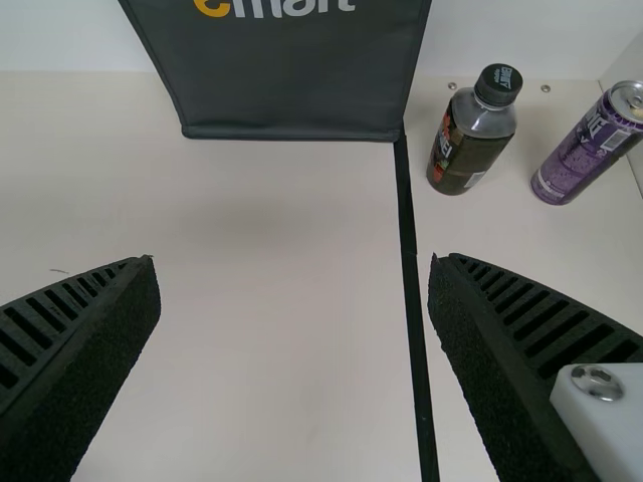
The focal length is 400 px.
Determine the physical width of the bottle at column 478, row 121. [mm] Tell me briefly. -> 73 millimeters
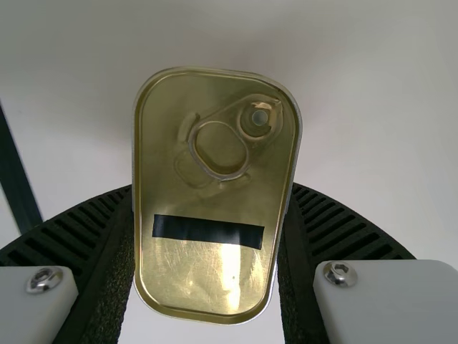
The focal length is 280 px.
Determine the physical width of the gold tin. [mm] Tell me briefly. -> 52 millimeters
